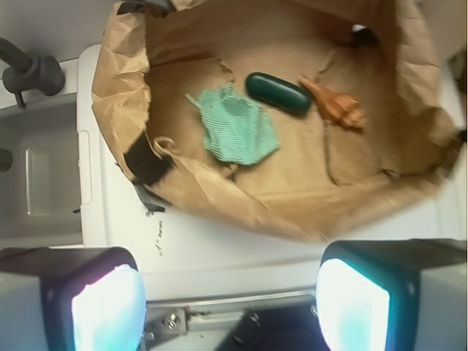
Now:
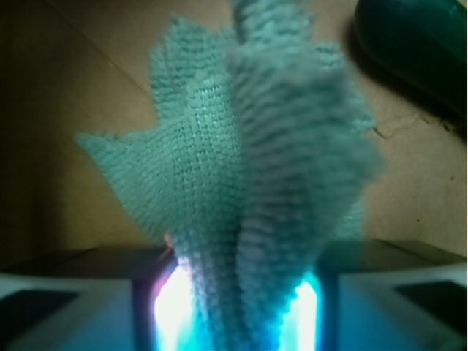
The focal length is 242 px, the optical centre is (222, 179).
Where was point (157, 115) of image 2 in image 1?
[194, 111]
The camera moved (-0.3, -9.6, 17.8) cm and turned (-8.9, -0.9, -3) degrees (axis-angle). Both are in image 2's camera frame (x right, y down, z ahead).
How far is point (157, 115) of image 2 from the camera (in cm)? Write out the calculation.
Same point in image 1: (194, 111)
Lens distortion: small
With the camera's turn undone = (194, 111) rotated by (8.9, 0.9, 3) degrees = (201, 67)
Parallax in y = 67 - 115 = -48 px
Pixels from centre = 67 - 179 = -112 px
Depth = (focal length · move down - pixels from centre · move ahead) / parallax = (242 · (-9.6) - (-112) · 17.8) / (-48) = (-2323.2 - (-1993.6)) / (-48) = -329.6 / (-48) = 6.9 cm
